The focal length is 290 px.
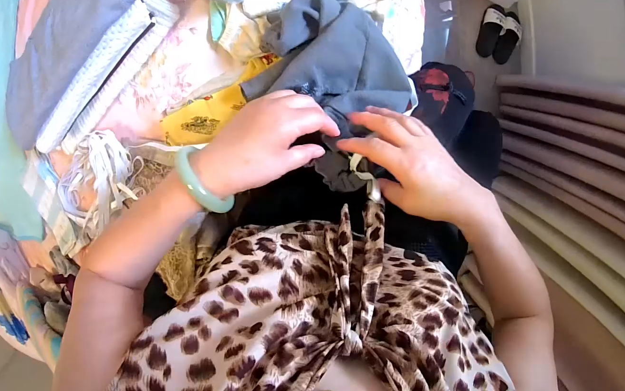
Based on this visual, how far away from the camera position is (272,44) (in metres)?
0.338

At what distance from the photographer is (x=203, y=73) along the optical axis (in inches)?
15.70

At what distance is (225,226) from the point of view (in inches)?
19.66

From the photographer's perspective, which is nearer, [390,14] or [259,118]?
[259,118]

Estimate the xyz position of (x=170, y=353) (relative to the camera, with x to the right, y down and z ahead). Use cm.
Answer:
(-10.1, 11.6, 17.1)

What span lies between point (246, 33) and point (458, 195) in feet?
1.154

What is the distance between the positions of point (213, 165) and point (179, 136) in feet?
0.699

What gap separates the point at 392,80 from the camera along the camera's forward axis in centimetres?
36.7

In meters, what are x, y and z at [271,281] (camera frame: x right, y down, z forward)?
(-0.034, 0.073, 0.238)

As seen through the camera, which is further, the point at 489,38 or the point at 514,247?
the point at 489,38

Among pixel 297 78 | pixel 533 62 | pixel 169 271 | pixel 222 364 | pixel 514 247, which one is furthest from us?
pixel 533 62

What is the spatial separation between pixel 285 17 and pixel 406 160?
0.735 feet

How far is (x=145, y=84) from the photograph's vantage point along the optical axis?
1.308 feet

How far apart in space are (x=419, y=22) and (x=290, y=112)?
33.7cm

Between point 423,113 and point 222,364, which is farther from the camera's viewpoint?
point 423,113

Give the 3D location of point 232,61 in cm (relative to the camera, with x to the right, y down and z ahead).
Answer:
(-12.3, -20.1, 40.1)

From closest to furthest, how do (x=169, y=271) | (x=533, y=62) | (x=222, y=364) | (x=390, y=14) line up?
(x=222, y=364), (x=390, y=14), (x=169, y=271), (x=533, y=62)

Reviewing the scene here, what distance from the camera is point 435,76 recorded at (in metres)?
0.417

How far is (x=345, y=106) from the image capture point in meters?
0.352

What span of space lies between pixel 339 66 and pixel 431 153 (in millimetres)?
167

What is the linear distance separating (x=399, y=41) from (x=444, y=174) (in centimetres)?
26.5

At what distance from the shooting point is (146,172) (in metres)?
0.424

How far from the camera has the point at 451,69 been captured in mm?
464
